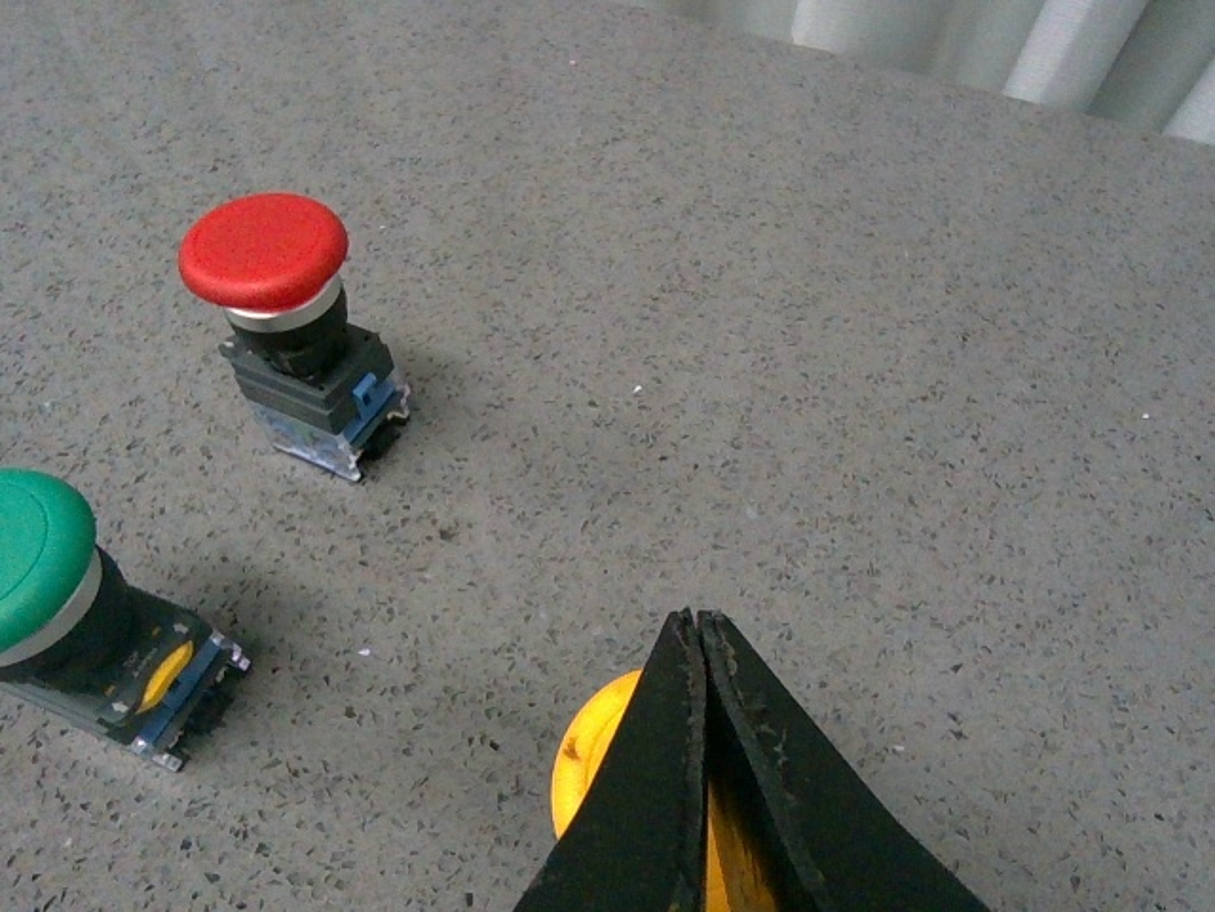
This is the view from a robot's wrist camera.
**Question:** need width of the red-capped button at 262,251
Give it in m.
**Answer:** about 0.039 m

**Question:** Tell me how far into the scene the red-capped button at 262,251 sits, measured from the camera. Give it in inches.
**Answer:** about 7.3 in

